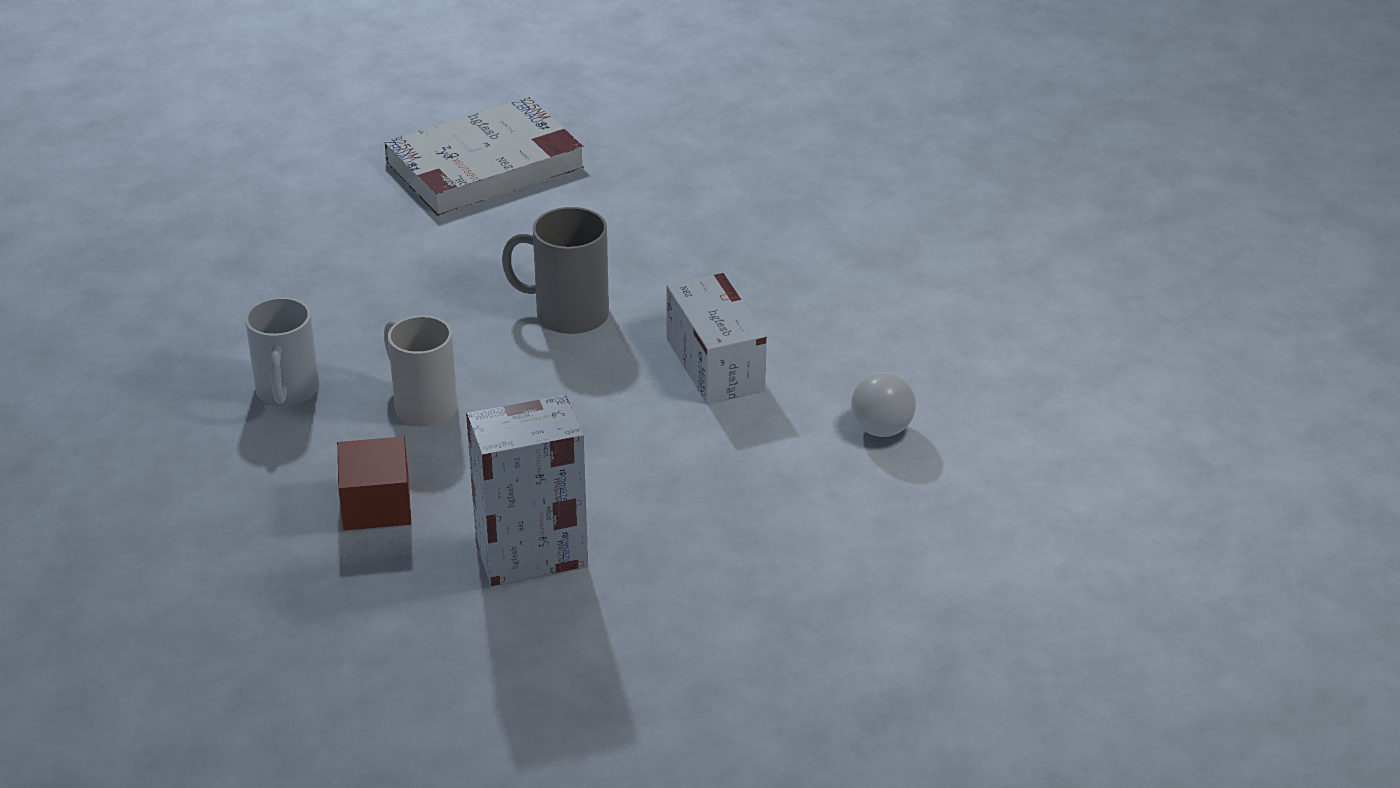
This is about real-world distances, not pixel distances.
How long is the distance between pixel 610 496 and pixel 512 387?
8.16 inches

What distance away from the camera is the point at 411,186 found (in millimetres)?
2723

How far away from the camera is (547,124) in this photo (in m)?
2.780

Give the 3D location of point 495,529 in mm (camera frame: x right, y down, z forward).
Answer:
(-191, 127, 2135)

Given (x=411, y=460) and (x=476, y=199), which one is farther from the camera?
(x=476, y=199)

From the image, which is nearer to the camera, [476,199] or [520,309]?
[520,309]

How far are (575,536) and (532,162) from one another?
684 mm

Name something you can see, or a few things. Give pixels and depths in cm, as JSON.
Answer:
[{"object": "box", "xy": [716, 338], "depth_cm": 236.8}, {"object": "ball", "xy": [883, 404], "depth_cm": 231.3}]

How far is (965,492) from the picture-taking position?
2288 millimetres

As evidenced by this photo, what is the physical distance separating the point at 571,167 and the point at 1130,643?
3.210ft

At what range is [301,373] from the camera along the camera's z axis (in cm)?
237.7

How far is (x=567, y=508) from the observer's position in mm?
2146

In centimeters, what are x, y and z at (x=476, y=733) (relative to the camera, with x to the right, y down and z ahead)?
(-19.8, 30.1, 202.7)

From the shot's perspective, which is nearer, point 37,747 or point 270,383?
point 37,747

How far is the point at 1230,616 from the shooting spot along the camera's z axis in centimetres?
214.9

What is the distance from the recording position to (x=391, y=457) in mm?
2242

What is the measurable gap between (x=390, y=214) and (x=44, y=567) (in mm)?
668

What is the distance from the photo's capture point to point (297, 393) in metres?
2.388
